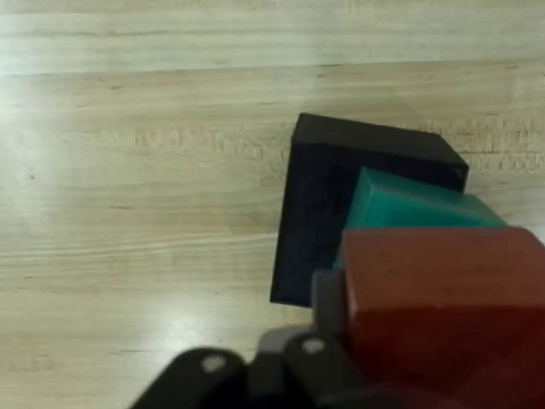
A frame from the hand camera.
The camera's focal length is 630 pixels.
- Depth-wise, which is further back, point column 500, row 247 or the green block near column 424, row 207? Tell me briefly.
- Probably the green block near column 424, row 207.
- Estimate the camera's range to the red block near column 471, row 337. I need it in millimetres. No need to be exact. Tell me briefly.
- Maybe 124 millimeters.
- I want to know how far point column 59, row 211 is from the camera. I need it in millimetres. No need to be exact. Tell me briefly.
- Somewhere near 325 millimeters.
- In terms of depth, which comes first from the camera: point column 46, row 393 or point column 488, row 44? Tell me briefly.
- Point column 488, row 44 sits closer.
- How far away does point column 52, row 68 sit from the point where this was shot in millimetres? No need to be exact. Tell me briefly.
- 305 millimeters.
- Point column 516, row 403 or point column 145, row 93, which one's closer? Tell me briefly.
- Point column 516, row 403 is closer to the camera.
